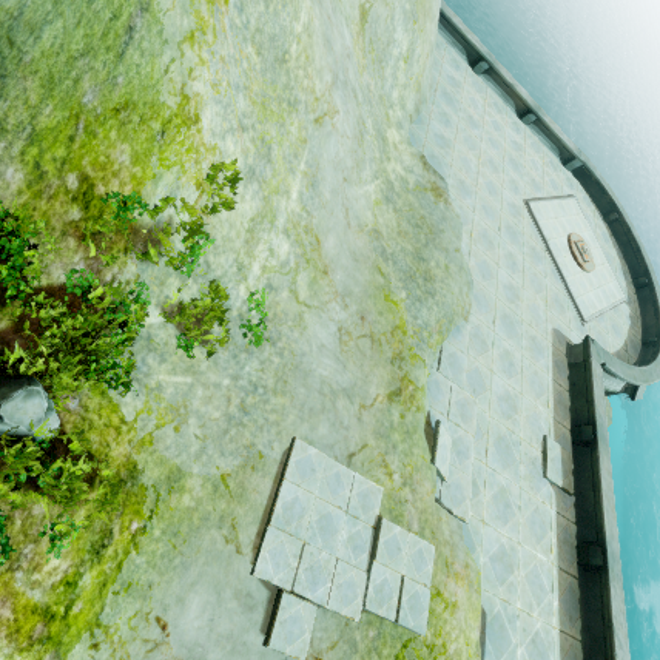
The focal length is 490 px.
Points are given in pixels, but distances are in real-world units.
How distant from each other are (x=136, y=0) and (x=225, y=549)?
828 centimetres

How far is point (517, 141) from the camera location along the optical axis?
23215mm

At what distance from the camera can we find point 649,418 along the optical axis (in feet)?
171

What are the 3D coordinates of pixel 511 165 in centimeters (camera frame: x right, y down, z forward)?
(806, -744, 2187)

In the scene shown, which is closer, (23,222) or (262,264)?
(23,222)

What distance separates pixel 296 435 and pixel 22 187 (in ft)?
21.3

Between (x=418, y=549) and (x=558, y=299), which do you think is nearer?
(x=418, y=549)

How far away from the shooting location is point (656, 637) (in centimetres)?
4103

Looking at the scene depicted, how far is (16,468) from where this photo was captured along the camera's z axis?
589 centimetres

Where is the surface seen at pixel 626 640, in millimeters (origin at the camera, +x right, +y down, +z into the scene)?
(7674, 7942, 14561)

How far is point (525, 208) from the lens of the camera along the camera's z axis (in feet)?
69.9

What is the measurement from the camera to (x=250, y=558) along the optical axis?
8790 mm

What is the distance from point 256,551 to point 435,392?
676 cm

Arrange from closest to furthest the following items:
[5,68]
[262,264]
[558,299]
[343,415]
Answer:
[5,68], [262,264], [343,415], [558,299]

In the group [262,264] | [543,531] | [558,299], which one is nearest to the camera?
[262,264]

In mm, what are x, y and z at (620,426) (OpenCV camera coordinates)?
(24230, 7676, 44495)

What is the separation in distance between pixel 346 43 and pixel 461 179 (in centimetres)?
818

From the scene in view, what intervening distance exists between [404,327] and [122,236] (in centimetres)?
772

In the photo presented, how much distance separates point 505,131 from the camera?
74.4 ft

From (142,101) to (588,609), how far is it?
55.3 feet

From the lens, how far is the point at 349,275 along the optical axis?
12219 mm

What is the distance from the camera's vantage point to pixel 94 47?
582 cm
